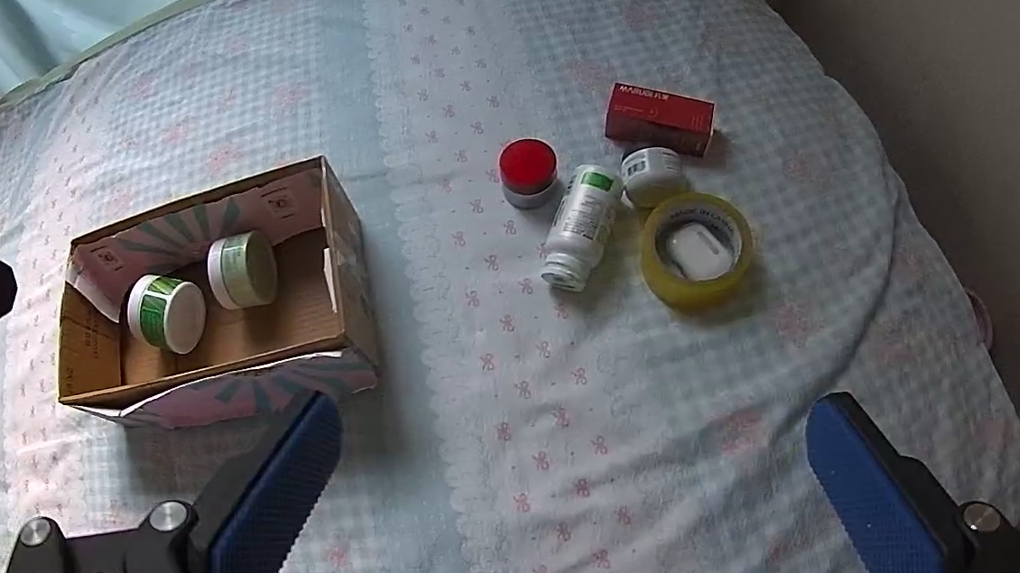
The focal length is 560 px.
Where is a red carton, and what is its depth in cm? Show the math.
Position in the image: (641, 113)
Edge pixels: (607, 109), (712, 130)
Apparent size = sqrt((712 - 607)^2 + (130 - 109)^2) = 107 px
Actual size: about 10.2 cm
Distance = focal length * actual size / apparent size = 560 * 10.2 / 107 = 53.4 cm
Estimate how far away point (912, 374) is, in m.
0.423
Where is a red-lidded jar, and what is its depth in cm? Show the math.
Position in the image: (525, 162)
Edge pixels: (527, 138), (529, 208)
Apparent size = sqrt((529 - 527)^2 + (208 - 138)^2) = 70 px
Actual size: about 6.5 cm
Distance = focal length * actual size / apparent size = 560 * 6.5 / 70 = 52.0 cm
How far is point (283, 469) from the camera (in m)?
0.083
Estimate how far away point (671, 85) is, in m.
0.577
